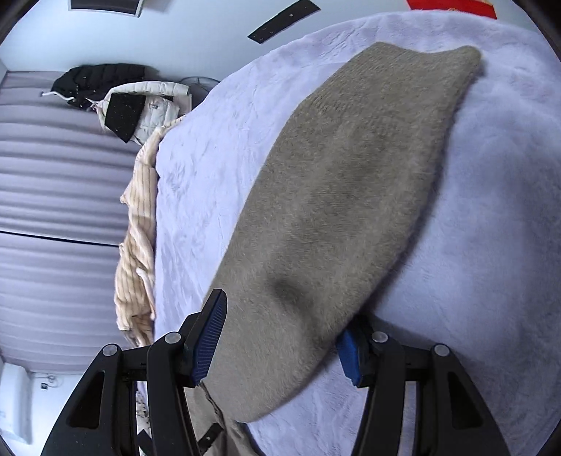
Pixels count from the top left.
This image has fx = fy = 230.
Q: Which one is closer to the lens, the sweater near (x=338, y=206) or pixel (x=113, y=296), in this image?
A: the sweater near (x=338, y=206)
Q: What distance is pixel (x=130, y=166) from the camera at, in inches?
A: approx. 56.5in
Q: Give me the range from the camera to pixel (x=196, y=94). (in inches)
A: approx. 52.0in
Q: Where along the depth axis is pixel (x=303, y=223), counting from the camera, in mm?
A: approx. 120mm
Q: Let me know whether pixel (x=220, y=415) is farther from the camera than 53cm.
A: no
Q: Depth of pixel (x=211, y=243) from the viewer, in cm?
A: approx. 22.5cm
